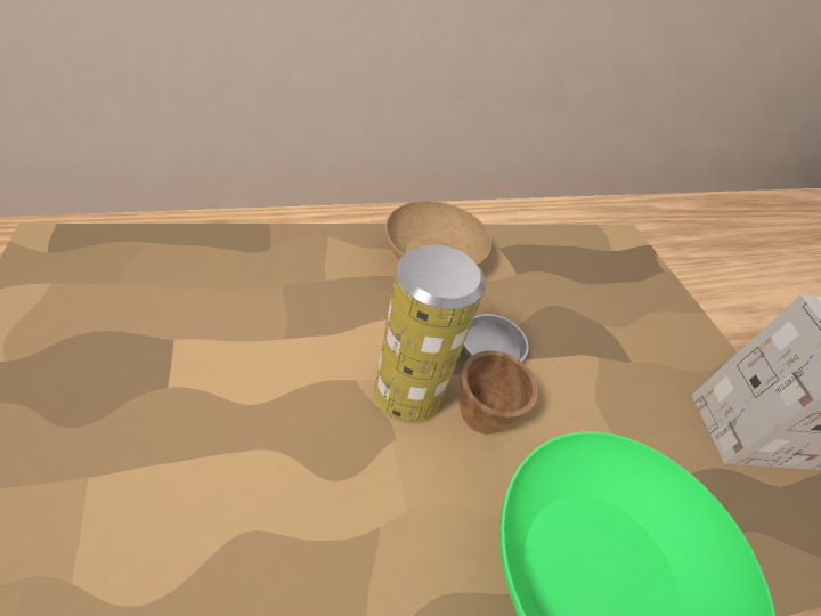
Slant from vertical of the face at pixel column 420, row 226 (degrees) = 50
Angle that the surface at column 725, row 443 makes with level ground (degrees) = 90
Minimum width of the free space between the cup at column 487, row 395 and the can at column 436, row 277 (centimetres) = 0.6
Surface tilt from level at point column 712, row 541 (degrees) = 61
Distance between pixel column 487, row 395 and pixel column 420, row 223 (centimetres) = 20.8
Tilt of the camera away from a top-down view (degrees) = 44
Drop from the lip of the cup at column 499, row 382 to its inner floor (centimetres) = 4.1
